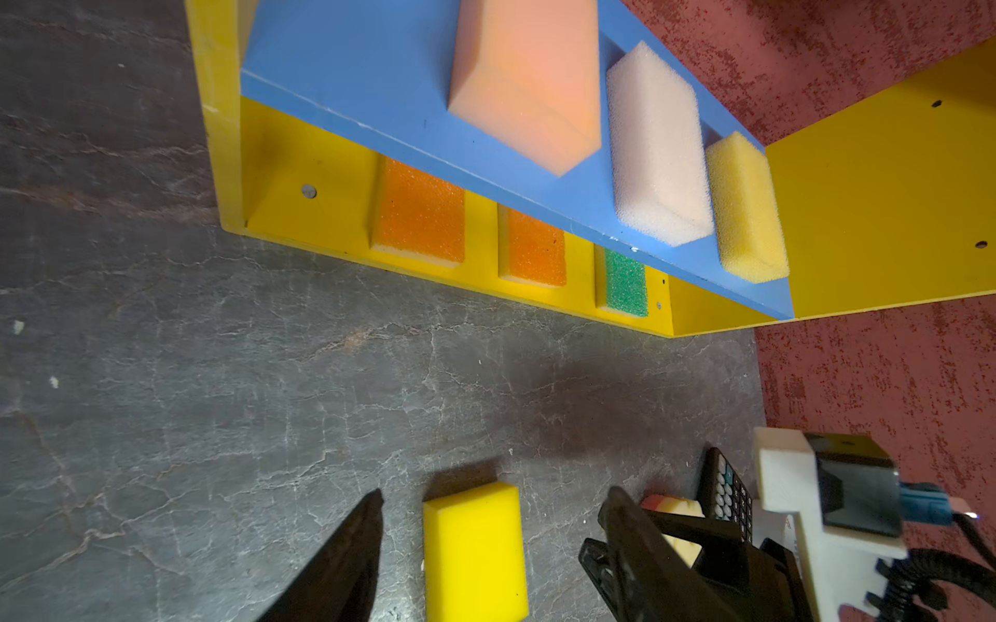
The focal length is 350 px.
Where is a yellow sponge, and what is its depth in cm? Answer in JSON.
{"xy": [748, 225], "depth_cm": 28.3}
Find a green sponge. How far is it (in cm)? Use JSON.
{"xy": [620, 273], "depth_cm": 40.3}
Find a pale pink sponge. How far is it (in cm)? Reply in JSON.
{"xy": [523, 87], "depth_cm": 14.8}
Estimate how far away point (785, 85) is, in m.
0.47
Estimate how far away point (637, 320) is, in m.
0.44
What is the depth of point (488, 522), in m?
0.26
